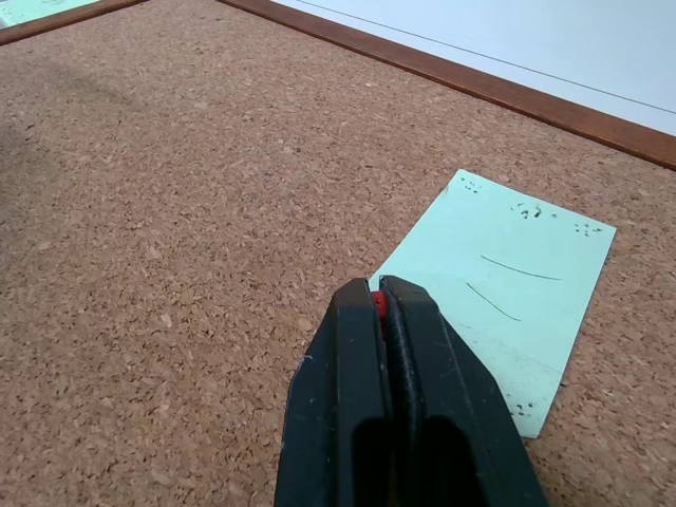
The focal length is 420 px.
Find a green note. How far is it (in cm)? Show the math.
Position in the image: (508, 261)
Opposite edges: (386, 262), (576, 334)
Size in the image = √((576 − 386)² + (334 − 262)²) = 203 px
Actual size ≈ 5.1 cm
Depth = focal length × actual size ÷ size in the image = 420 × 5.1 ÷ 203 = 10.6 cm
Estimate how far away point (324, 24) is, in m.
0.225
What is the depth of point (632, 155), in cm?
14.5
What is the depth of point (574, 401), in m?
0.089
